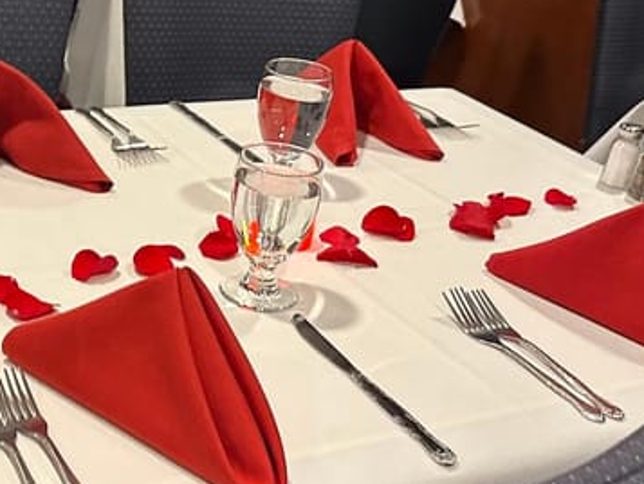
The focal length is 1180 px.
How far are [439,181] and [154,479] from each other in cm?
73

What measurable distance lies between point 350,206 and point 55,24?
0.57 metres

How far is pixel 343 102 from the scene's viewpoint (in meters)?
1.51

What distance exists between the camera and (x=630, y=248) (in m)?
1.20

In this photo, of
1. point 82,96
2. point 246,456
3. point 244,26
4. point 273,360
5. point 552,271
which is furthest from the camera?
point 82,96

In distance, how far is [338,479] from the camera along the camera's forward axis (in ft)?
2.85

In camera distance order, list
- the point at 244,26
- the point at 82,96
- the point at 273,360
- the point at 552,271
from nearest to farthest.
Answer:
the point at 273,360
the point at 552,271
the point at 244,26
the point at 82,96

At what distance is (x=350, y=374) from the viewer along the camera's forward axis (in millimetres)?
997

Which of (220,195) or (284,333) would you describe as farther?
(220,195)

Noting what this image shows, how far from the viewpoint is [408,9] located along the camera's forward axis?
9.03 ft

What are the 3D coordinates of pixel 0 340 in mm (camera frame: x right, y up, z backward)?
(-261, -81, -941)

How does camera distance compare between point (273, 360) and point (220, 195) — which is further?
point (220, 195)

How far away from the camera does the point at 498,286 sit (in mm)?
1221

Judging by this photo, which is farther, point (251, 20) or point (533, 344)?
point (251, 20)

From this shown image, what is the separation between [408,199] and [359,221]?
0.35 ft

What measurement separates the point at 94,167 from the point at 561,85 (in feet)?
7.55

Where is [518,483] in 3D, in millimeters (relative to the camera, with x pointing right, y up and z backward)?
(149, -185, -966)

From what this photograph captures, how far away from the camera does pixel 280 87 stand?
1366 millimetres

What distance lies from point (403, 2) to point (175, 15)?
1067 millimetres

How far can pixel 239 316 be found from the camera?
105 cm

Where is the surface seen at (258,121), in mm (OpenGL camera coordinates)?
(-78, 147, -1442)

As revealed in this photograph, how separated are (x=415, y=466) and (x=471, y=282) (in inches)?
13.7

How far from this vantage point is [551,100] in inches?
133
